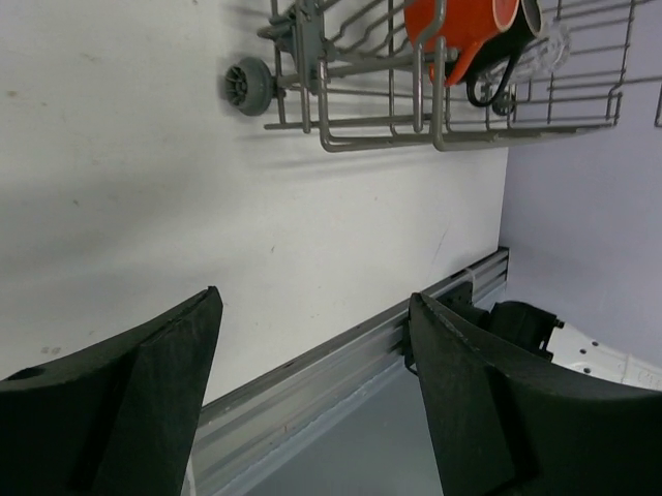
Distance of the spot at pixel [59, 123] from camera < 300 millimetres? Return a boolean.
True
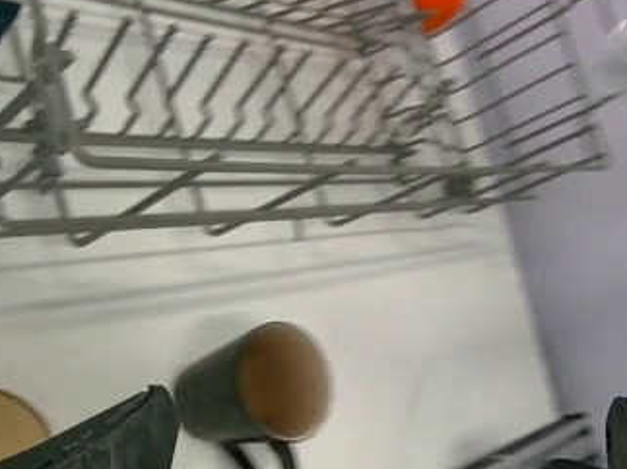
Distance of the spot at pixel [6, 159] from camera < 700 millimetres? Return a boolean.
True
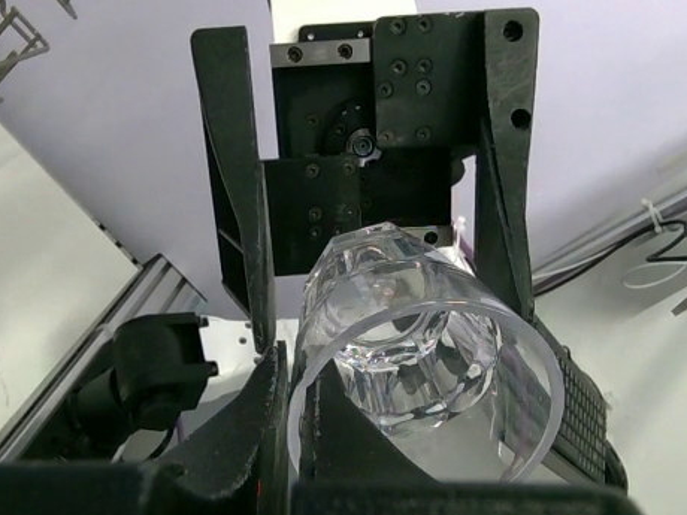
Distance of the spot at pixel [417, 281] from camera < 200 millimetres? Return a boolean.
True
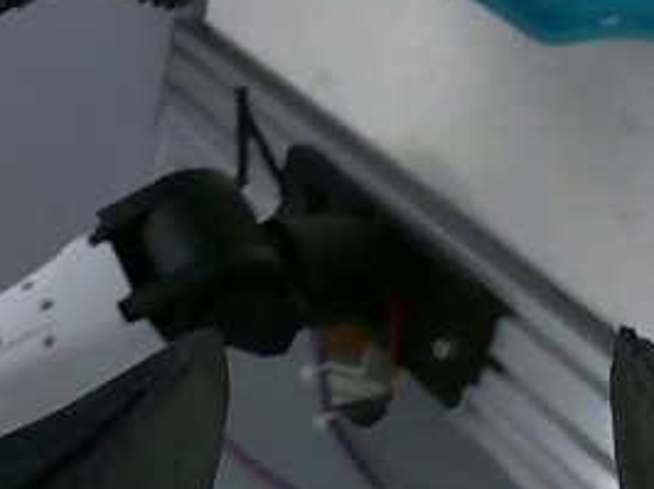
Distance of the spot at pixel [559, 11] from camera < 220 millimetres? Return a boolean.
False
